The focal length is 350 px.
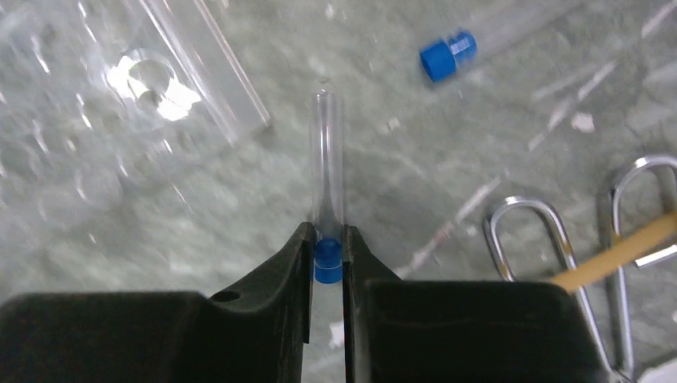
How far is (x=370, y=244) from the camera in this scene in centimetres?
15.5

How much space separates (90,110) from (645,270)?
24.9cm

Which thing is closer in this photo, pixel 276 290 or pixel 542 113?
pixel 276 290

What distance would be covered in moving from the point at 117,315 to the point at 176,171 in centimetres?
12.6

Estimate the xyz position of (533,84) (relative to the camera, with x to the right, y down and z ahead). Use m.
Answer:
(0.071, -0.040, 0.129)

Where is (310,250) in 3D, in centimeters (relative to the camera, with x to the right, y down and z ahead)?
(-1.2, 2.2, 12.5)

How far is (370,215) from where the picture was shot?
0.15m

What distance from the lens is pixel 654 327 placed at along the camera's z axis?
16.5cm

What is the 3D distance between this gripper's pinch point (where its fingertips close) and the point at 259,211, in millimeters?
33

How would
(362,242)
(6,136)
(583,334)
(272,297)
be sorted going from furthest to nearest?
(6,136)
(362,242)
(272,297)
(583,334)

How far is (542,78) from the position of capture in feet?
0.42

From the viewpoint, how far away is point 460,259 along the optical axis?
156 mm

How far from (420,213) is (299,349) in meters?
0.08

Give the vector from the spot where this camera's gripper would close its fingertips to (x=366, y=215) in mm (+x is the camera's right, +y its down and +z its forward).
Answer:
(15, -7, 1)

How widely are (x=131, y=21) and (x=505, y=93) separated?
14.2 centimetres

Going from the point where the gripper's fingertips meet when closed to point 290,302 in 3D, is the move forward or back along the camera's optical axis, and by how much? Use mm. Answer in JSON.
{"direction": "back", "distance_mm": 72}

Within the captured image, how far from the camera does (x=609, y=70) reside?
0.415 feet

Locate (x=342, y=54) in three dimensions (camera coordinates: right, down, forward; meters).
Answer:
(-0.001, -0.050, 0.128)

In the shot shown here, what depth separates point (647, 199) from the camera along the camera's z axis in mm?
143

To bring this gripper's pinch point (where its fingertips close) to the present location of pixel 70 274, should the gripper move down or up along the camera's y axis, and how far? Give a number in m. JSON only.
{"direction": "down", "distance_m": 0.023}

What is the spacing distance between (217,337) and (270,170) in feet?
0.35

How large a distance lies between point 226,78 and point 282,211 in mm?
59

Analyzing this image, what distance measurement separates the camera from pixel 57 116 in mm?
140

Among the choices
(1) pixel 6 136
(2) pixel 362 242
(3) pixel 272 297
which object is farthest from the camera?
(1) pixel 6 136

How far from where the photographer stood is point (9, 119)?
0.464 ft

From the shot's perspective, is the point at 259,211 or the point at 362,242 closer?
the point at 362,242

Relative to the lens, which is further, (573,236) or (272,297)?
(573,236)
